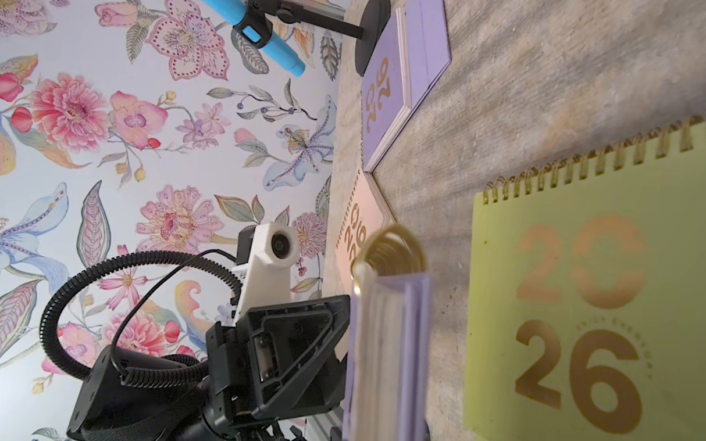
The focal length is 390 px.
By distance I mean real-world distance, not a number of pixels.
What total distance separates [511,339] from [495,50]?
22.2cm

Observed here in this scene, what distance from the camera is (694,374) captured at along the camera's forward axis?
0.390 ft

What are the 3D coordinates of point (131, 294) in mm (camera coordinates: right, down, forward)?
(-414, 132, 740)

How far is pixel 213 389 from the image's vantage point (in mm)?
253

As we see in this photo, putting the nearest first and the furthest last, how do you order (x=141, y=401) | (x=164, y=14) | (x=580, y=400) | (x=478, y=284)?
(x=580, y=400) → (x=478, y=284) → (x=141, y=401) → (x=164, y=14)

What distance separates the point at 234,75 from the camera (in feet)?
2.770

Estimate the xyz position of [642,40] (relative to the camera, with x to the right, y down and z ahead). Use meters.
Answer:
(0.147, -0.084, 0.198)

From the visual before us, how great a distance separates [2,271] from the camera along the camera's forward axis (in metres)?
0.683

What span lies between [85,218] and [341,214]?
466mm

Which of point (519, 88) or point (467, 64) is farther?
point (467, 64)

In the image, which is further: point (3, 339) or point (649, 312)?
point (3, 339)

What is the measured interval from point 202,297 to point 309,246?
236 millimetres

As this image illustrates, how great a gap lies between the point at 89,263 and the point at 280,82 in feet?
1.635

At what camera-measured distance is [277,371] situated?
242 mm

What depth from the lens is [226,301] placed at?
0.793 meters

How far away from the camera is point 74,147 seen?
2.427 ft

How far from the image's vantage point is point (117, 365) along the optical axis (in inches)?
10.39

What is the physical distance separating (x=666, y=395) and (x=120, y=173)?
0.844 meters

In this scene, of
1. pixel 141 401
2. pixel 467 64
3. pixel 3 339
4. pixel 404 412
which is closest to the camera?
pixel 404 412

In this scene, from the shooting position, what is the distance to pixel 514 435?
190 millimetres

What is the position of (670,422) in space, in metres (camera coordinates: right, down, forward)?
(0.107, 0.063, 0.123)

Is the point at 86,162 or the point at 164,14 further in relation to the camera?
the point at 164,14

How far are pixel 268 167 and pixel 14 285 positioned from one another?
481 millimetres
